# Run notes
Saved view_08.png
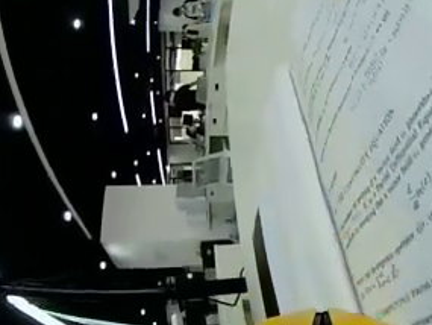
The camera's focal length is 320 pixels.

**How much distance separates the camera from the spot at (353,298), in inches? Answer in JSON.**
{"answer_in": 4.2}

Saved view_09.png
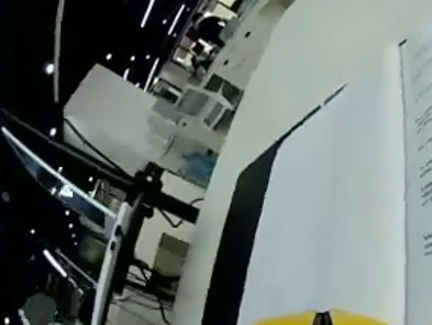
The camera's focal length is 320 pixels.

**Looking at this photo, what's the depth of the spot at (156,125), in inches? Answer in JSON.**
{"answer_in": 158.8}

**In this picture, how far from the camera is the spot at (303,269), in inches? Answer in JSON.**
{"answer_in": 7.6}

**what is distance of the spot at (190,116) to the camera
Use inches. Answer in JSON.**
{"answer_in": 136.6}

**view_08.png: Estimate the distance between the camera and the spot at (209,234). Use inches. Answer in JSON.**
{"answer_in": 172.6}

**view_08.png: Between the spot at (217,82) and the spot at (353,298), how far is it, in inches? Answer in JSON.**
{"answer_in": 103.1}

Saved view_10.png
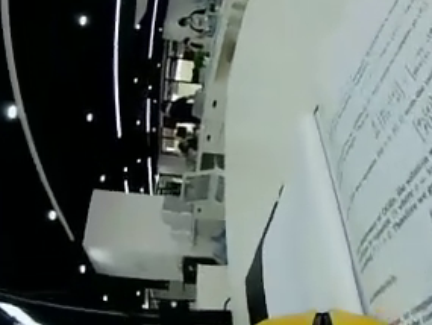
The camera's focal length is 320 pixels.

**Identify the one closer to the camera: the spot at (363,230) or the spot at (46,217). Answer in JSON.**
{"answer": "spot at (363,230)"}

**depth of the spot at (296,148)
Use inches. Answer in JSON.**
{"answer_in": 8.5}

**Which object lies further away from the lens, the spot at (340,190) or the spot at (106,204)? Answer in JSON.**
{"answer": "spot at (106,204)"}

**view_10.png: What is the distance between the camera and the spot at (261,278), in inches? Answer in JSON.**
{"answer_in": 12.0}

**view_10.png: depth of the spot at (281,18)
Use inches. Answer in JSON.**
{"answer_in": 13.2}

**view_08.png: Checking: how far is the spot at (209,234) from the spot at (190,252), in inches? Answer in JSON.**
{"answer_in": 21.2}

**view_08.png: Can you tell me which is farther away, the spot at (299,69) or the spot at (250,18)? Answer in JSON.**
{"answer": "spot at (250,18)"}

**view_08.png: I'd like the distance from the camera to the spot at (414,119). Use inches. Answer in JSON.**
{"answer_in": 2.7}

